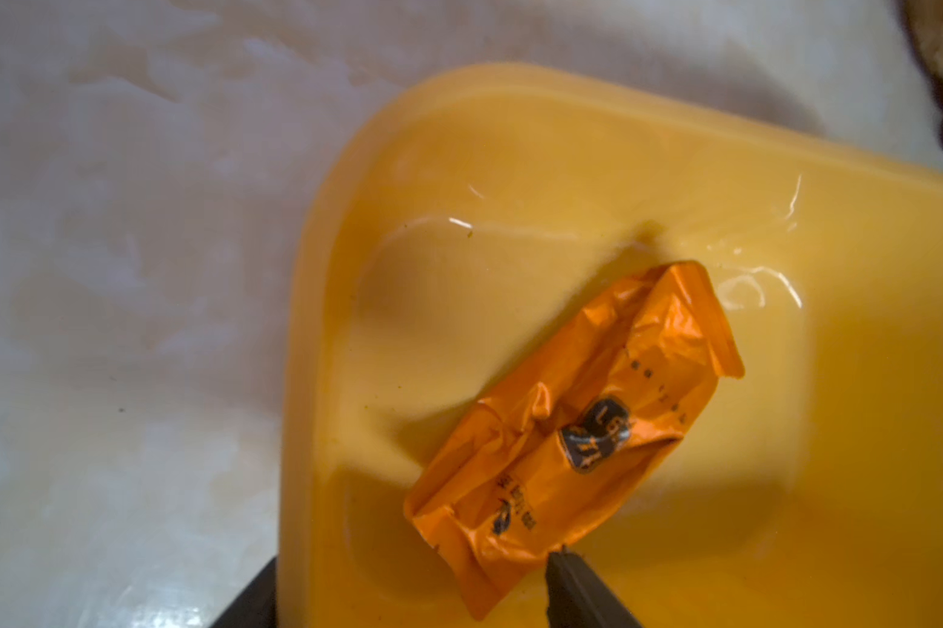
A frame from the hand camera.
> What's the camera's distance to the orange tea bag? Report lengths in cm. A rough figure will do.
around 14 centimetres
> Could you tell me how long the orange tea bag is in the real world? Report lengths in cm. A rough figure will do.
around 13 centimetres
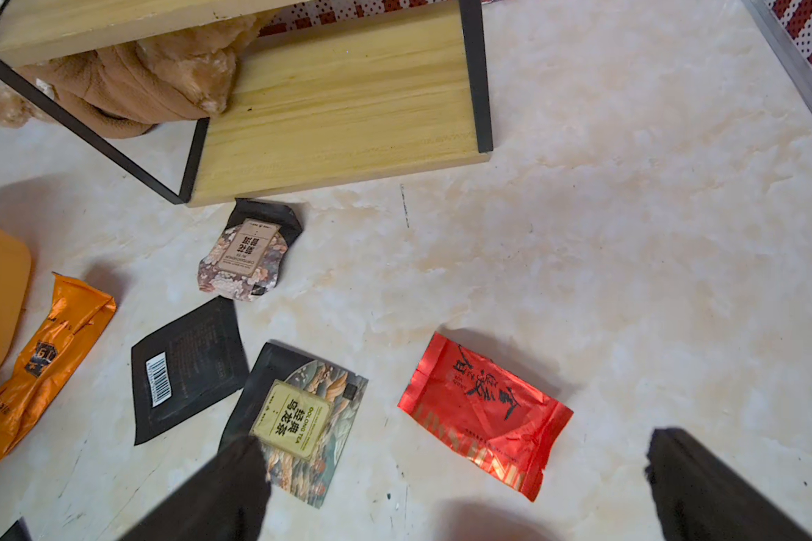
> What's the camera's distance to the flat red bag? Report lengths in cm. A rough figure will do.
around 27 centimetres
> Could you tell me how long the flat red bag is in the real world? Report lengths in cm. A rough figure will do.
around 10 centimetres
